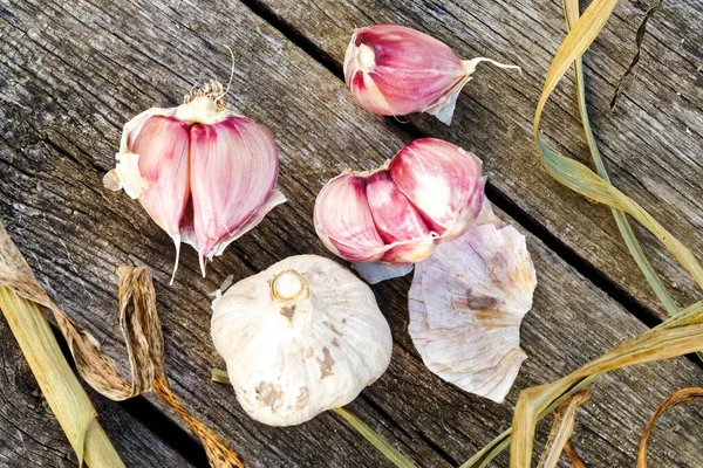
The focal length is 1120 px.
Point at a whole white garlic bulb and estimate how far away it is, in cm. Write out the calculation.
Position in the image: (299, 339)
Edge pixels: (224, 356), (383, 318)
Apparent span = sqrt((383 - 224)**2 + (356 - 318)**2) = 163 px
True span ~ 4.6 cm
Distance = focal length * true span / apparent span = 1120 * 4.6 / 163 = 31.6 cm
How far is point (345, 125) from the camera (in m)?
0.352
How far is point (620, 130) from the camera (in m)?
0.359
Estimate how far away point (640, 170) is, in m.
0.357
